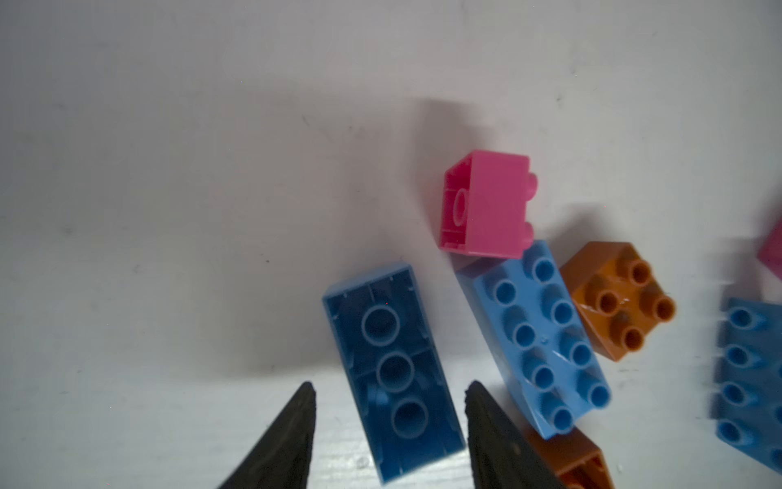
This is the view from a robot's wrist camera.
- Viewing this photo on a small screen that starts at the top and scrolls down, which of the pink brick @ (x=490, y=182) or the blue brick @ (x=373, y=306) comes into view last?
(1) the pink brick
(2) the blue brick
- (2) the blue brick
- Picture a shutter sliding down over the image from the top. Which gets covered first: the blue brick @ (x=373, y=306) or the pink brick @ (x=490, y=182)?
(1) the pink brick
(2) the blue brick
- (1) the pink brick
